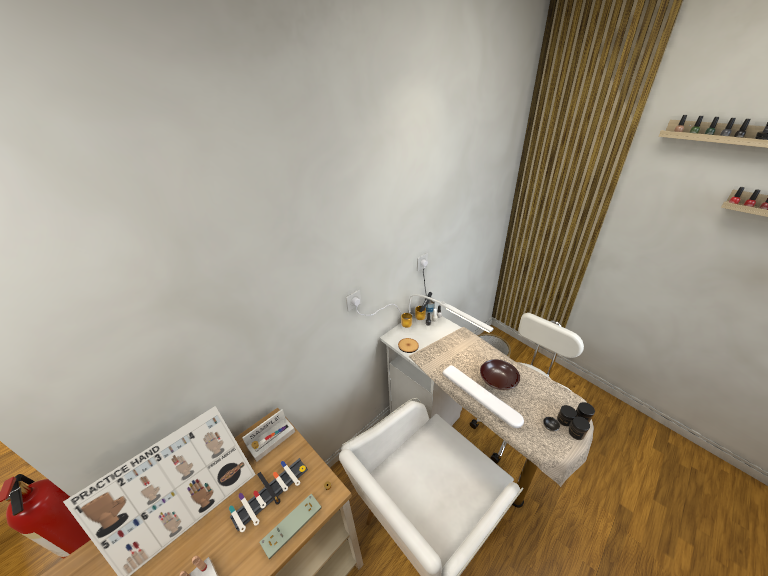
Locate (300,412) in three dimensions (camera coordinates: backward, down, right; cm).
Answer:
(-160.1, 60.4, -40.5)

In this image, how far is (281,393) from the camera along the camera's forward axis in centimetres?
145.9

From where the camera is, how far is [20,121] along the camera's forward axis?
65.2 centimetres

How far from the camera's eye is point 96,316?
0.867m

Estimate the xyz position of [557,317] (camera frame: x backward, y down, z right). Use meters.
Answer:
(-2.399, 0.215, 1.262)

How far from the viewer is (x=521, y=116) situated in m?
1.963

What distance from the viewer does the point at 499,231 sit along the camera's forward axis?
7.756 feet

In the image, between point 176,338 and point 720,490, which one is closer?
point 176,338

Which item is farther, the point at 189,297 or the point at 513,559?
the point at 513,559

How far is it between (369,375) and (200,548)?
1.049 m

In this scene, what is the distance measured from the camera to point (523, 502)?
1.761 meters

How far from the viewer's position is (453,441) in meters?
1.593

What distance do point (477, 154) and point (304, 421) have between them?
1671 mm

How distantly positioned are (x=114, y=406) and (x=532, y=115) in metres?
2.424

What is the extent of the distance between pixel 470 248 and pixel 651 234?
953mm

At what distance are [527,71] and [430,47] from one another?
0.851 metres

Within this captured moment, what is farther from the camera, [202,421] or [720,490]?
[720,490]

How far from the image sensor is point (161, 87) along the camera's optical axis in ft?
2.559

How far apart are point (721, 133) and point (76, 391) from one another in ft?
8.204

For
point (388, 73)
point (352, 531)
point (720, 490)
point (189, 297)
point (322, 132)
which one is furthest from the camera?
point (720, 490)

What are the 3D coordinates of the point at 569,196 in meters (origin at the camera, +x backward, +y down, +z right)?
(-2.019, -0.560, 1.136)

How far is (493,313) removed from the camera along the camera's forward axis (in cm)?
288.1

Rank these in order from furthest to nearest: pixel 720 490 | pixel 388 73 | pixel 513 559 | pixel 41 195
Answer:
pixel 720 490
pixel 513 559
pixel 388 73
pixel 41 195
